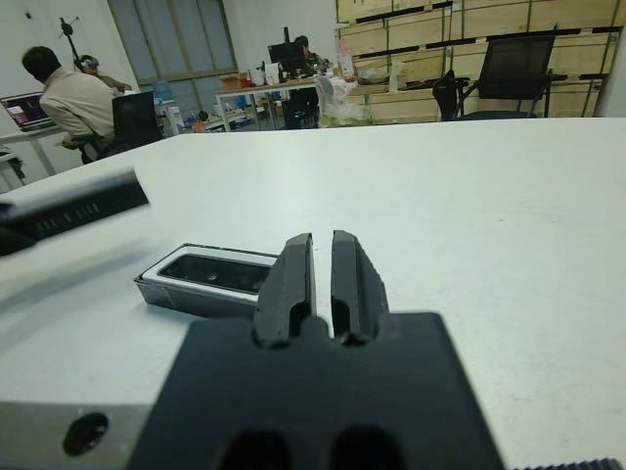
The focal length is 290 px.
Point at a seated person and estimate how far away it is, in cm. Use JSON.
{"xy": [70, 99], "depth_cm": 166.7}
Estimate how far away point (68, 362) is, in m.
0.164
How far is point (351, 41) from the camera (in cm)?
272.4
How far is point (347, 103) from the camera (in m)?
2.470
